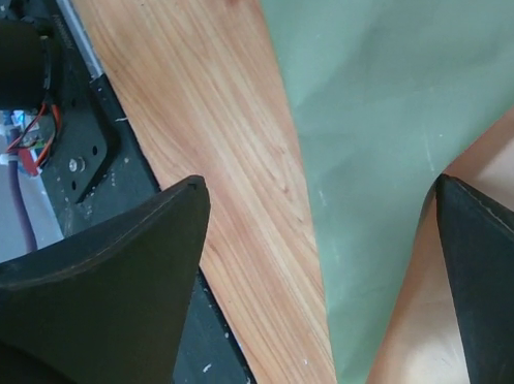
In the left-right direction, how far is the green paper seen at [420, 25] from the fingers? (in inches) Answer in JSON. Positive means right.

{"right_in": 1.6}

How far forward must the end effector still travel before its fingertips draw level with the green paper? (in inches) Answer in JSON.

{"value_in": 1.9}

